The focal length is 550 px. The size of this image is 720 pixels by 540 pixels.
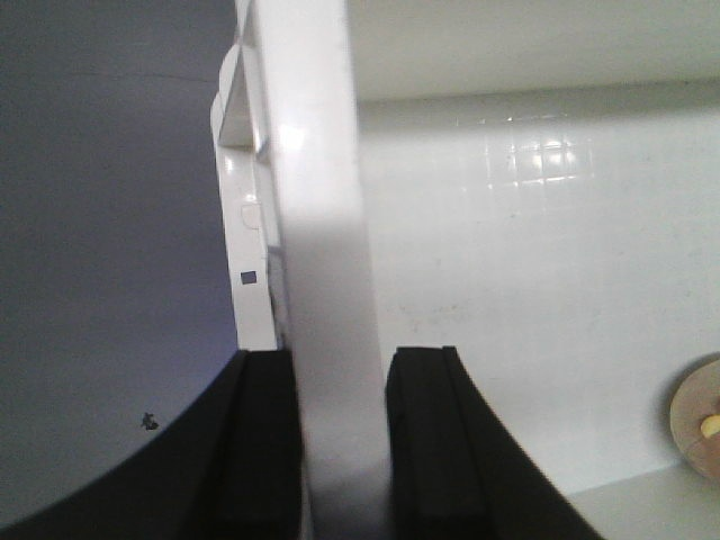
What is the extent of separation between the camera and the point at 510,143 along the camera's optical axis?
35.7 cm

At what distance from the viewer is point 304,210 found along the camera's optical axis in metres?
0.088

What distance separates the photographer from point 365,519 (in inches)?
3.46

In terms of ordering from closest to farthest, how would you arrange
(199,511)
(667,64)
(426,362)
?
(199,511) < (426,362) < (667,64)

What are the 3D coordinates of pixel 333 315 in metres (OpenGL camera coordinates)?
(-0.002, -0.011, -0.088)

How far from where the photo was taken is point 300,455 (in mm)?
84

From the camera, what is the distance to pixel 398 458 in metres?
0.083

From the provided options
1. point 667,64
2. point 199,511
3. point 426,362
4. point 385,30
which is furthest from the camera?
point 667,64

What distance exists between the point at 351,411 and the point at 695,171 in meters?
0.412

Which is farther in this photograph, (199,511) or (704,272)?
(704,272)

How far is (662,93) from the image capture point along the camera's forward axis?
39.0cm

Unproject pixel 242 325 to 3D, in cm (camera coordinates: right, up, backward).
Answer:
(-5.3, -4.1, -28.1)

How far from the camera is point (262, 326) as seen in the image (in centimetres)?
28.2

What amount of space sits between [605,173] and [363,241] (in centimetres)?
34.5

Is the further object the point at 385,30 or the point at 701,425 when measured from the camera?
the point at 701,425

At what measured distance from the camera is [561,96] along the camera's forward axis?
36.3 cm

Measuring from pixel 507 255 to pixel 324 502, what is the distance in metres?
0.293

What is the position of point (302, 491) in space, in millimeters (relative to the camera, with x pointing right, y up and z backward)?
(-6, -34, -78)

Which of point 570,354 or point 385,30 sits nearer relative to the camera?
point 385,30

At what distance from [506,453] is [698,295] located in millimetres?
406

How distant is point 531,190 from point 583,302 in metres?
0.085

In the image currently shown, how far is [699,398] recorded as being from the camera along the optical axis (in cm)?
37.1

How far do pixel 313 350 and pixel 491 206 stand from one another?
0.287m
